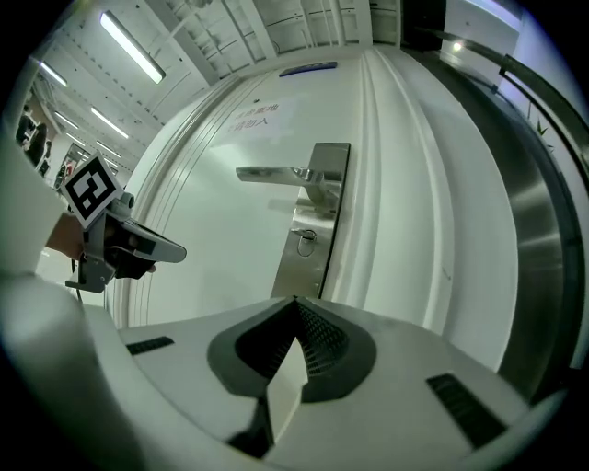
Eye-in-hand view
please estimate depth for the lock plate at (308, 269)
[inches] 7.3
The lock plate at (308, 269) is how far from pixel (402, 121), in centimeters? 29.4
